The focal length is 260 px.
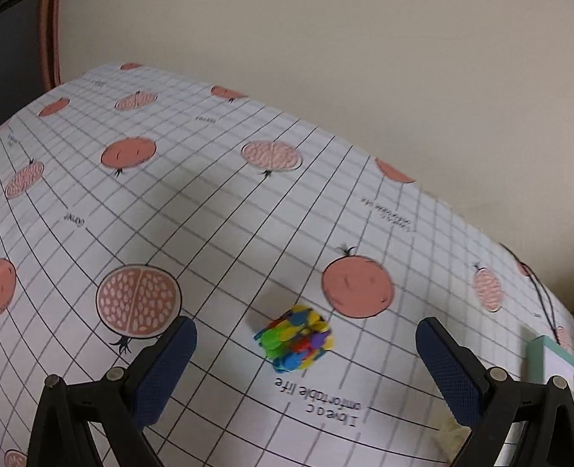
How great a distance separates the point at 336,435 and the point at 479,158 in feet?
1.39

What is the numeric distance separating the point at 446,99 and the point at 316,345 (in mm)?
379

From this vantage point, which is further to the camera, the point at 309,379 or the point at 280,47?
the point at 280,47

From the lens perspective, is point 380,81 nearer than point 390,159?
Yes

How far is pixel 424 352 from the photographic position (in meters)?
0.09

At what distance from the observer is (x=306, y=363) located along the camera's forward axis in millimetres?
146

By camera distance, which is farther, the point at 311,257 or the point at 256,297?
the point at 311,257

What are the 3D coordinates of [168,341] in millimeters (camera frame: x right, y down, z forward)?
(-44, 39, 82)

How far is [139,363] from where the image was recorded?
6.8 centimetres

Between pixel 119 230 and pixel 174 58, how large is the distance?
48.6 cm

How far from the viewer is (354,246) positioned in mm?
244

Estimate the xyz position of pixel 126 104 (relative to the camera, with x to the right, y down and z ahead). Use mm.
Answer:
(-257, -204, 316)

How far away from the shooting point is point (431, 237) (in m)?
0.28

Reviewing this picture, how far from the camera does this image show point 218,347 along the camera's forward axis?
0.16 m

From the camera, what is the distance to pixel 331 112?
40.4 centimetres

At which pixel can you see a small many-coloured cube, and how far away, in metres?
(295, 344), 0.143 metres

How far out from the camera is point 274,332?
14.8 centimetres

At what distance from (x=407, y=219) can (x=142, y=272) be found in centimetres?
28.4
